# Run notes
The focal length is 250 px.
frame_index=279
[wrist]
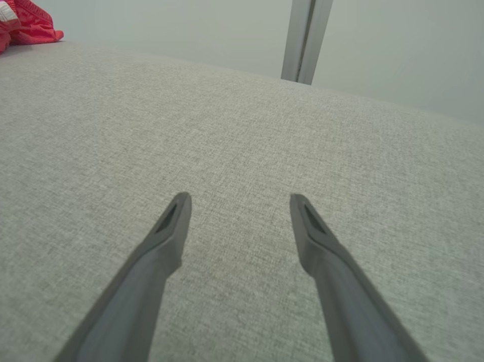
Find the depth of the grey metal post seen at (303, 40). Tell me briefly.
About 54.4 cm.
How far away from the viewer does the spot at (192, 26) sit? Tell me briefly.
About 59.5 cm from the camera.
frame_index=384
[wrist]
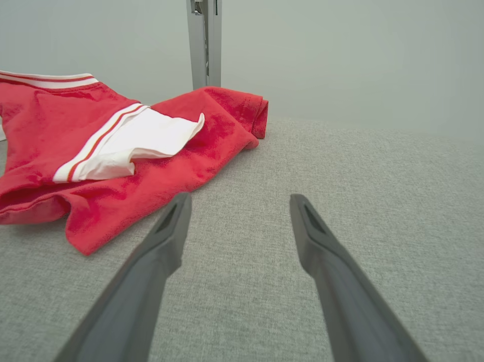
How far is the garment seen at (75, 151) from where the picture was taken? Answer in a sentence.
That's 23.1 cm.
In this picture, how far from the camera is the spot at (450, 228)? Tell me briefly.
Close to 21.5 cm.
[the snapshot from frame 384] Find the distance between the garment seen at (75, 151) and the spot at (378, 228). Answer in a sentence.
It's about 28.1 cm.
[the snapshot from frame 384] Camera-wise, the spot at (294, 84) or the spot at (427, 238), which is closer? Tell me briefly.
Closer: the spot at (427, 238)
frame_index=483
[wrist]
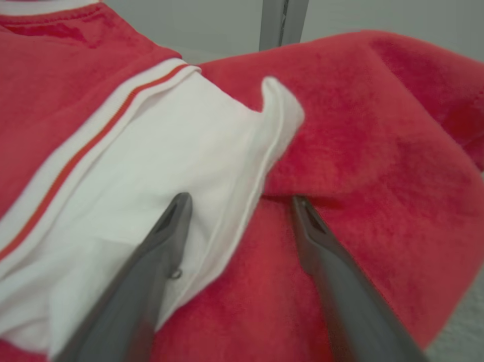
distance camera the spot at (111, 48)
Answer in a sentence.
That's 13.9 cm.
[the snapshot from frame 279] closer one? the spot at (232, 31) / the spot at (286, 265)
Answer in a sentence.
The nearer one is the spot at (286, 265).
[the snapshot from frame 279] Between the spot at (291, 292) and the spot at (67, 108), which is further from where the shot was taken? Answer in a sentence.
That's the spot at (67, 108).
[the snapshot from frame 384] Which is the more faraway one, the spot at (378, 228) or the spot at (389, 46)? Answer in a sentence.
The spot at (389, 46), it's more distant.
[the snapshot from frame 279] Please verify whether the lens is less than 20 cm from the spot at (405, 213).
yep
